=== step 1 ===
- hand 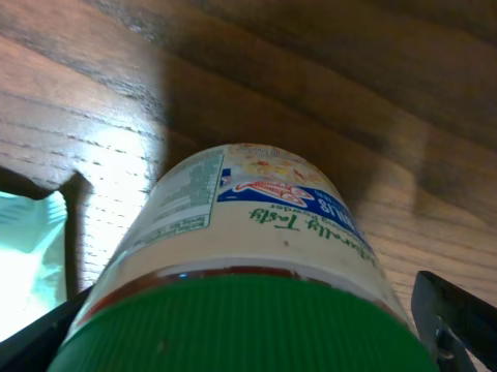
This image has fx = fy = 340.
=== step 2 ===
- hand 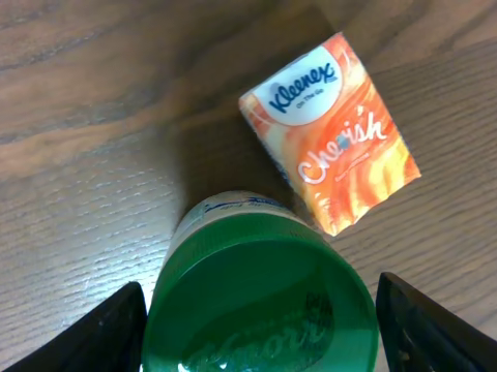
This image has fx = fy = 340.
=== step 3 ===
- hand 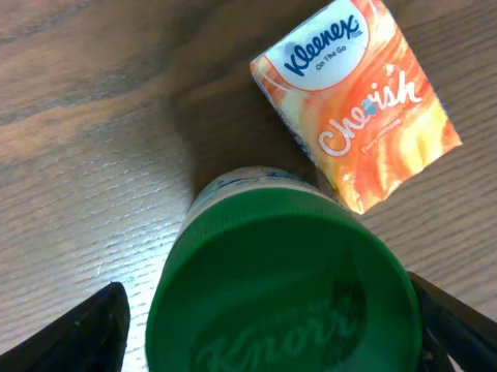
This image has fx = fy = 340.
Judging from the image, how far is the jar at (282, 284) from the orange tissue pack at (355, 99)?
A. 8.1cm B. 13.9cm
A.

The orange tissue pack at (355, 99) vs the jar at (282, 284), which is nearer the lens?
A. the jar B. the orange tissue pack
A.

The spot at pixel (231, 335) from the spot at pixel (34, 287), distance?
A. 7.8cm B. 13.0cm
B.

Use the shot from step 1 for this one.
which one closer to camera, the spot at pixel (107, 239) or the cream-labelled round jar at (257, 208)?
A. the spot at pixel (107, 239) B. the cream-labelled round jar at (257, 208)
B.

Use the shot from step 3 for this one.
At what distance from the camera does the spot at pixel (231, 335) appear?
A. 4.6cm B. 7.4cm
B.

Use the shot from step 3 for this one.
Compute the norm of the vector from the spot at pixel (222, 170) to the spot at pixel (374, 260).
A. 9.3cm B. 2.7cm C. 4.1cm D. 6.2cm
A.

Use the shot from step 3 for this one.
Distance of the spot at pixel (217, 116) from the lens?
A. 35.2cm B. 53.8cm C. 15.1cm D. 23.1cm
C.

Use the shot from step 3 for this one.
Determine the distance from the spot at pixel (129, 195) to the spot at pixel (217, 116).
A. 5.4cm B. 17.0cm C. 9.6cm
A.

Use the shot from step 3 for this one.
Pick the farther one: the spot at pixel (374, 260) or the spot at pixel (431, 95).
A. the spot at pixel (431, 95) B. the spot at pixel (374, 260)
A.

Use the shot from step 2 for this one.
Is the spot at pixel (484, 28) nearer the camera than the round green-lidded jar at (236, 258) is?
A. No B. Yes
A.

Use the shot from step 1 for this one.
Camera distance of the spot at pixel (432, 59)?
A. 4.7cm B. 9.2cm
B.

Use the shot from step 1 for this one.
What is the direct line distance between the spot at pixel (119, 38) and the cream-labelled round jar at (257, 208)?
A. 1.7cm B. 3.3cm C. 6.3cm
C.

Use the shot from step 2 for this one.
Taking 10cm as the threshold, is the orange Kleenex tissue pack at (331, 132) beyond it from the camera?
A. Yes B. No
A.

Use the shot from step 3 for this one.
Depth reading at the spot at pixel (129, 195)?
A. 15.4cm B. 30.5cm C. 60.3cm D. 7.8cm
A.

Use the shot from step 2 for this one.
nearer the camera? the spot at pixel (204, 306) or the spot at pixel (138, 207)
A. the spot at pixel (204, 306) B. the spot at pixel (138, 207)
A.

